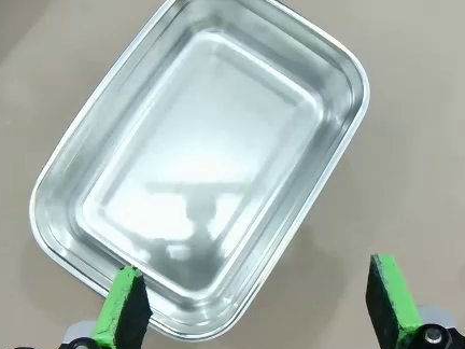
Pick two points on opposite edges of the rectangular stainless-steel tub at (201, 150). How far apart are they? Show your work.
Actual size ≈ 12.8 cm
Edges: (97, 89), (302, 219)
Apparent size = √((302 − 97)² + (219 − 89)²) = 243 px
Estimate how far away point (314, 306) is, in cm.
25.4
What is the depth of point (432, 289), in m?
0.27
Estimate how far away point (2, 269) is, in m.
0.23
